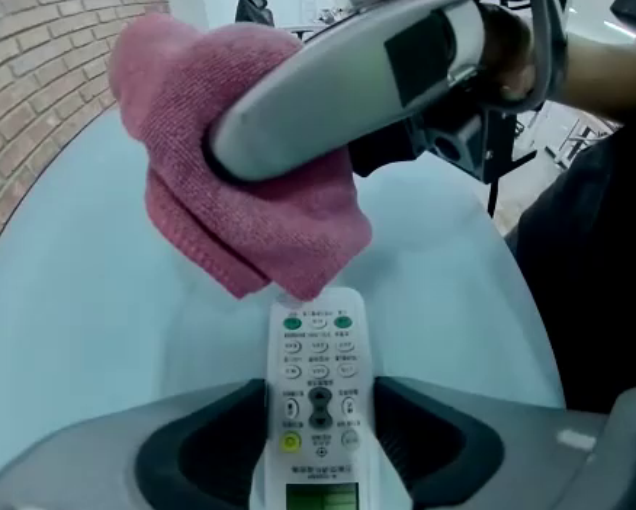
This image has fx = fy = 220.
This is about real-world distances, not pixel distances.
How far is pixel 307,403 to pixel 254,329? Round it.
6 cm
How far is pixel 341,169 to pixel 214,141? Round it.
6 cm
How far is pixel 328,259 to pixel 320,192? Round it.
3 cm
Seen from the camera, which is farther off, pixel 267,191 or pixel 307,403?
pixel 267,191
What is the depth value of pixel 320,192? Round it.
10 cm
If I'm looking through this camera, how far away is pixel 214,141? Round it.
7 cm
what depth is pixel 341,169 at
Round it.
10 cm
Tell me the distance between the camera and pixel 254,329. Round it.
12 cm
